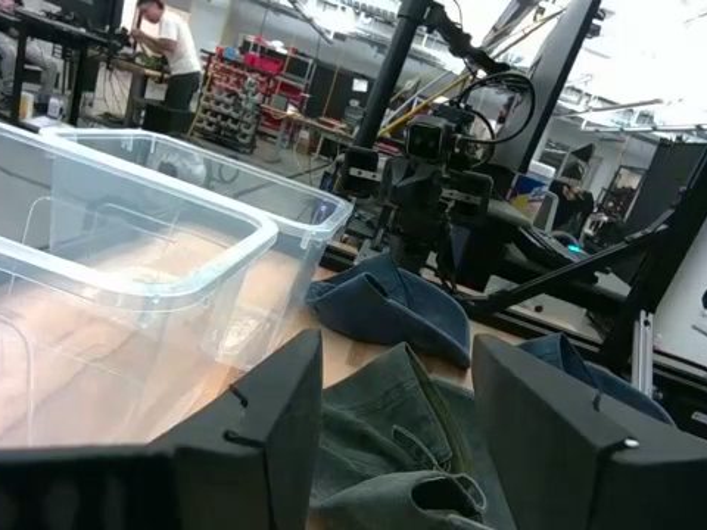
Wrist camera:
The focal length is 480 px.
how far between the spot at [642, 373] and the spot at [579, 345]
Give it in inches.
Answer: ~4.3 inches.
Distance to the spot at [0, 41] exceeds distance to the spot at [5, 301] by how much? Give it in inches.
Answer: ~136.8 inches.
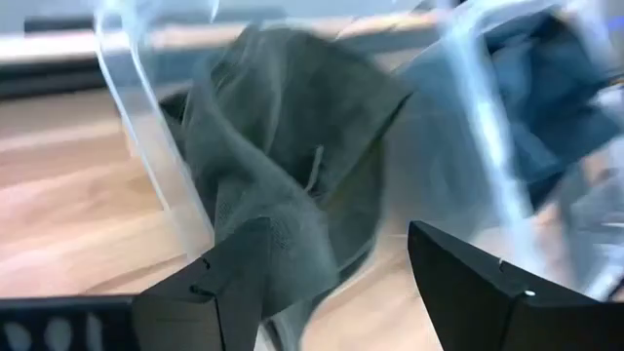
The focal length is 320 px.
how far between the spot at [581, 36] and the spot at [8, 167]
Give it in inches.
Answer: ~17.9 inches.
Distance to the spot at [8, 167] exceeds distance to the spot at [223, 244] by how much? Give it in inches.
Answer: ~5.2 inches.
